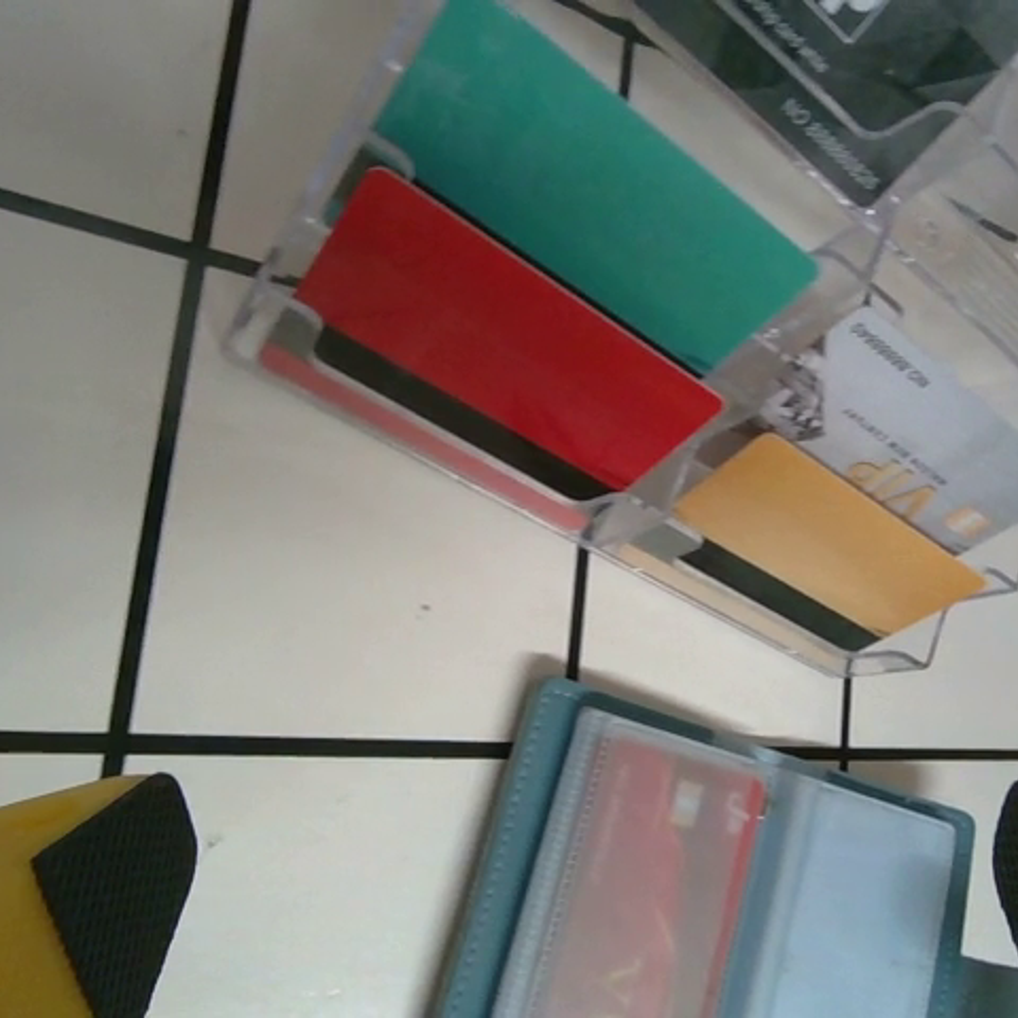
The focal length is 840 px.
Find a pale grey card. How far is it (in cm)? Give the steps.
Location: (925, 425)
Edge pixels: (877, 500), (968, 388)
Size in the image = √((968 − 877)² + (500 − 388)²) = 144 px
True size ≈ 3.6 cm
Depth = focal length × true size / size in the image = 840 × 3.6 / 144 = 21.0 cm
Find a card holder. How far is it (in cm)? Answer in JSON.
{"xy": [507, 862], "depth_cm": 19.1}
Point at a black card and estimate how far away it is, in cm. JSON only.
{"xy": [840, 64], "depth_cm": 15.9}
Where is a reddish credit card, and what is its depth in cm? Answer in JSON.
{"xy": [641, 840], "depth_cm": 20.2}
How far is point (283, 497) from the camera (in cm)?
17.9
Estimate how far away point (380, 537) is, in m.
0.19
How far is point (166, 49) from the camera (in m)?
0.17
